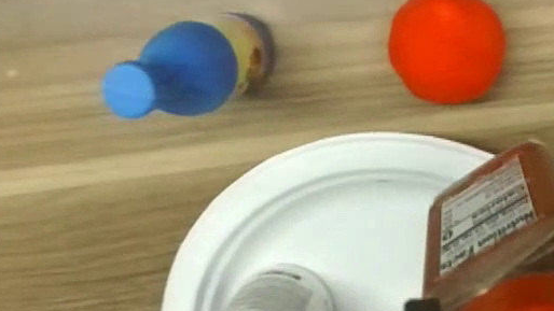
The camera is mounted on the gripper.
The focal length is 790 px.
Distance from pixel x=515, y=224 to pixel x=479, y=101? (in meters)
About 0.161 m apart.
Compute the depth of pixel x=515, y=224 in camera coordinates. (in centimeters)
Around 17.8 cm.
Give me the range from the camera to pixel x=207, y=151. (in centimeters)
That's 36.9 cm.
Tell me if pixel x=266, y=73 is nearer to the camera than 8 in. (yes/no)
no
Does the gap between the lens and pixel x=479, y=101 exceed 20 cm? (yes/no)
yes
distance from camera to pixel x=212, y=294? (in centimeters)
37.0 cm.
